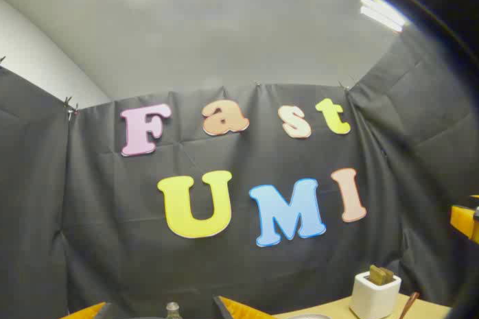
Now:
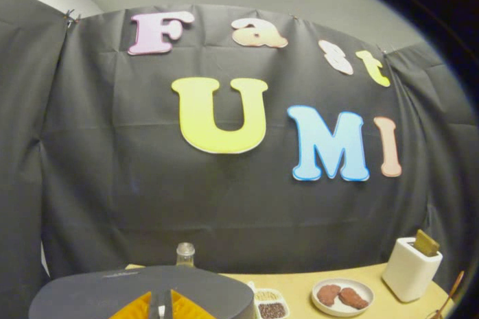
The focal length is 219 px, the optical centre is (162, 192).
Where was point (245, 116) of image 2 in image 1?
[214, 205]
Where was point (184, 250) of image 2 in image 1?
[172, 306]
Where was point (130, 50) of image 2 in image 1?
[123, 151]
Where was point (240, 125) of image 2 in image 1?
[211, 214]
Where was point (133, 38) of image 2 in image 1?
[124, 138]
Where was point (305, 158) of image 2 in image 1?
[265, 229]
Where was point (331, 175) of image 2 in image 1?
[289, 237]
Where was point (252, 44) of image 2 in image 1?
[219, 133]
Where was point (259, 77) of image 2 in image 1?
[225, 166]
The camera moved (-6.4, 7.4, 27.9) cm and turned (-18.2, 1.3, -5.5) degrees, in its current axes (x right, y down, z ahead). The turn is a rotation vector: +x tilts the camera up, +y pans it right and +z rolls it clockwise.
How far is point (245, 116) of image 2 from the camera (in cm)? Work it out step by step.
In image 1: (214, 205)
Lens distortion: too large to triangulate
Depth by eye ≈ 67.5 cm
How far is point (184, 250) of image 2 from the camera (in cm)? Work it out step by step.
In image 1: (172, 306)
Lens distortion: too large to triangulate
Depth by eye ≈ 46.8 cm
